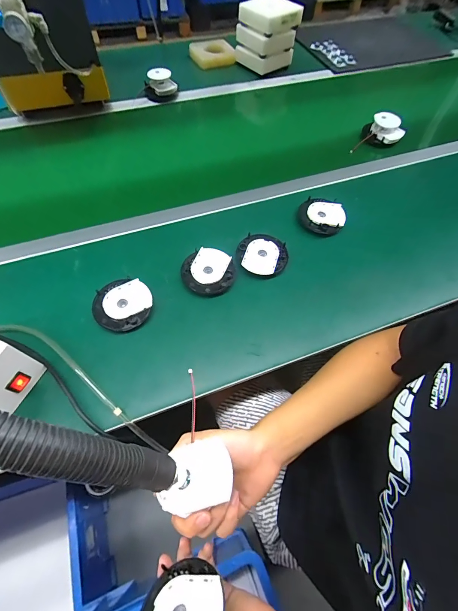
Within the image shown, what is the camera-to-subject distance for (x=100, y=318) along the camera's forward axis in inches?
19.03

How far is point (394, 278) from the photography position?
579 mm

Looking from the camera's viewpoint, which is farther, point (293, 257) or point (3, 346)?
point (293, 257)

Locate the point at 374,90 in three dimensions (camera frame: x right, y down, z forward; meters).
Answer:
(0.488, -0.722, 1.003)

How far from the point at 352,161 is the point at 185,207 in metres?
0.477

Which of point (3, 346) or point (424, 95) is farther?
point (424, 95)

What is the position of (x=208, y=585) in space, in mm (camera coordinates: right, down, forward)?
(-21, 293, 312)

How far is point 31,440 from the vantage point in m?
0.176

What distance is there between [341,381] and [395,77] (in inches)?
46.09

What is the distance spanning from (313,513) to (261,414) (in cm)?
17.8

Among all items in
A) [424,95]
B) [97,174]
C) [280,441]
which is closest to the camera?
[280,441]

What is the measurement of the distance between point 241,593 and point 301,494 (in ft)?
0.554

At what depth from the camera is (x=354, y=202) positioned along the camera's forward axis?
653 millimetres

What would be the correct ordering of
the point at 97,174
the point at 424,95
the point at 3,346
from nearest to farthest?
the point at 3,346 < the point at 97,174 < the point at 424,95

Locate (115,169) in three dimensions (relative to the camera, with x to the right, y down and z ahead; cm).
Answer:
(-27.5, -32.8, 72.0)

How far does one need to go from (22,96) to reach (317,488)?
3.439 ft

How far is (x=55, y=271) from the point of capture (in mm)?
541

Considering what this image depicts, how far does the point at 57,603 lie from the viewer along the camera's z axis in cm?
92.4

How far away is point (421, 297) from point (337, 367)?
0.926ft

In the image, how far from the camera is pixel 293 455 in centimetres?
34.1

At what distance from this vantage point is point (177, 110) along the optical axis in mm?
866

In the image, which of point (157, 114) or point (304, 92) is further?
point (304, 92)

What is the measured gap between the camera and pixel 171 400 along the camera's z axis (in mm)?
495
